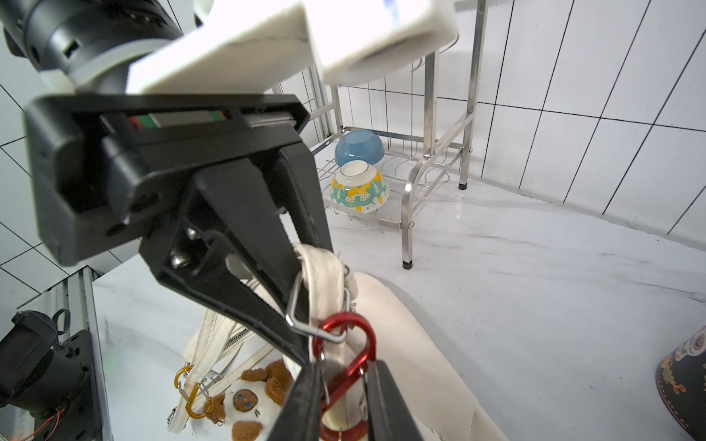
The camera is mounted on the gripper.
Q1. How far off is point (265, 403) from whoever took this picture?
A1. The depth is 30.0 centimeters.

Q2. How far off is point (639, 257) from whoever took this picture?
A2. The depth is 39.5 centimeters.

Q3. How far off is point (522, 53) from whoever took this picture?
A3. The depth is 44.4 centimeters.

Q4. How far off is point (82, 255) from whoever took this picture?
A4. The depth is 7.6 centimeters.

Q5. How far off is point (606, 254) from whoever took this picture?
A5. The depth is 40.7 centimeters.

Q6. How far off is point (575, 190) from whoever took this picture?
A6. The depth is 48.9 centimeters.

